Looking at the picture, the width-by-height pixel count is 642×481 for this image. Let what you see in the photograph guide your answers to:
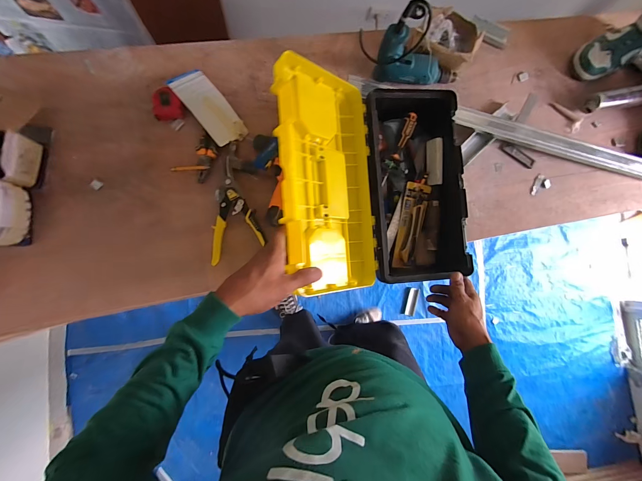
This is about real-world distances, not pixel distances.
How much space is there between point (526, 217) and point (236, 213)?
0.759m

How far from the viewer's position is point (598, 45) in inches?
30.07

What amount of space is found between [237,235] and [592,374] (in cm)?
192.1

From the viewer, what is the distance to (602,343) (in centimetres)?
148.5

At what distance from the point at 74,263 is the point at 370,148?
0.680 meters

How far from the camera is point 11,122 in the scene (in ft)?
1.774

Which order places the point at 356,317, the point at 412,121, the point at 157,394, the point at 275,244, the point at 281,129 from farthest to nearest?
the point at 356,317, the point at 412,121, the point at 281,129, the point at 275,244, the point at 157,394

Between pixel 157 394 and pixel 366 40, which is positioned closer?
pixel 157 394

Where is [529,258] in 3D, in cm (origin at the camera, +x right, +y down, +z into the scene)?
(109.8, 9.7, 148.8)

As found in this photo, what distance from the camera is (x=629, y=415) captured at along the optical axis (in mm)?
1447

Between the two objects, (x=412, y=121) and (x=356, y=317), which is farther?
(x=356, y=317)

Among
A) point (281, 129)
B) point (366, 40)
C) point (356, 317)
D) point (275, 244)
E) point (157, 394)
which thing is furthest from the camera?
point (356, 317)

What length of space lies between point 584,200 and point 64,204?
131.8 centimetres

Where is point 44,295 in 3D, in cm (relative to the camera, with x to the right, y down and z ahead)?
(-59.3, 11.7, 60.5)

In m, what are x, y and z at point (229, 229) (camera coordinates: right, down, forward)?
(-0.210, -0.024, 0.645)

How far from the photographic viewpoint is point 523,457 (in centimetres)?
36.0

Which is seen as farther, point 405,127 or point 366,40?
point 366,40

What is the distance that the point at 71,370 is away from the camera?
3.921 feet

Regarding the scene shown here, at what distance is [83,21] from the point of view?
0.920 metres

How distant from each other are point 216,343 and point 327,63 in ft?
2.291

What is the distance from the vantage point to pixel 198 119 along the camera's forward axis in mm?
639

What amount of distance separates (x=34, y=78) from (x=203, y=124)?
0.358 metres

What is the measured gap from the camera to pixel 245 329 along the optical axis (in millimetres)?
1312
